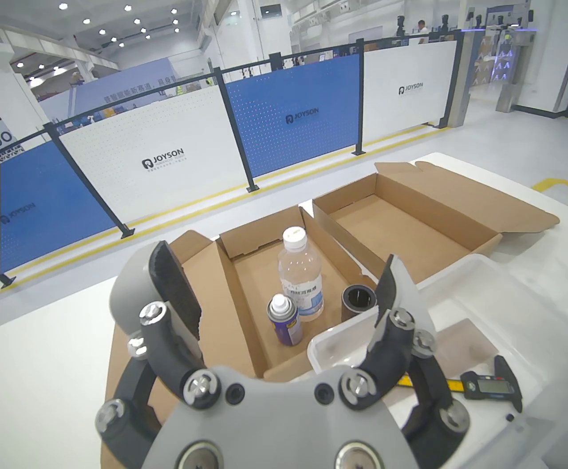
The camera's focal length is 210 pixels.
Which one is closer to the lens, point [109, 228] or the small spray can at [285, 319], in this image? the small spray can at [285, 319]
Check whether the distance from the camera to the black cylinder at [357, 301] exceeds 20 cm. yes
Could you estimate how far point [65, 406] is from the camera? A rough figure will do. about 33 cm
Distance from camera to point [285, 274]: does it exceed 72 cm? no
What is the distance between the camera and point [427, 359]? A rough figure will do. about 8 cm
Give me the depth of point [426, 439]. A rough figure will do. about 6 cm
